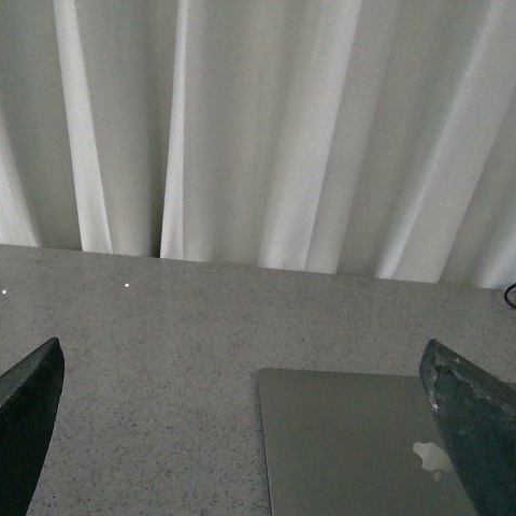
the laptop side relative to gripper (left/right):
right
depth to the laptop (inches):
15.7
gripper line to the laptop, vertical (wrist cam) (inches; positive means up):
-10.9
